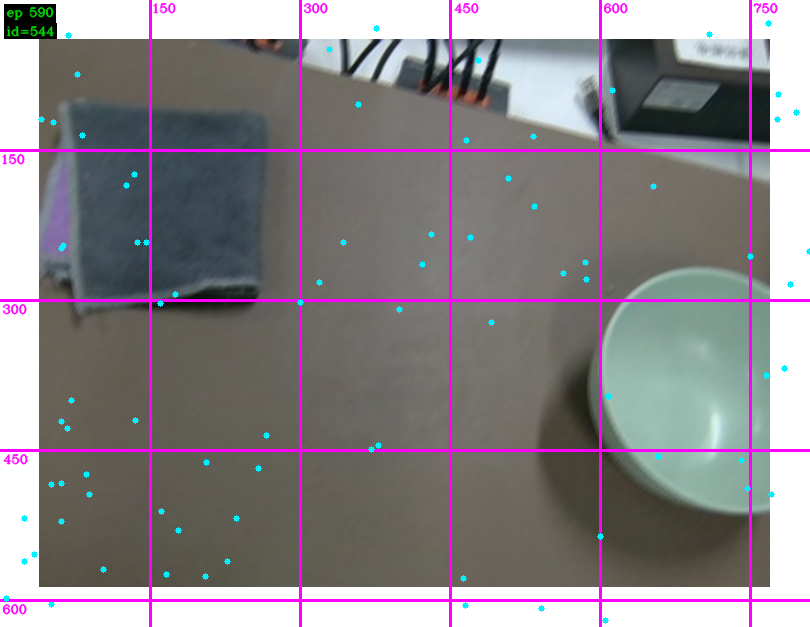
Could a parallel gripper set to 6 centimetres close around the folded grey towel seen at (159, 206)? No
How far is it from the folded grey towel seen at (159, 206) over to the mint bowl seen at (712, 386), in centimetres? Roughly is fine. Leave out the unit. 34
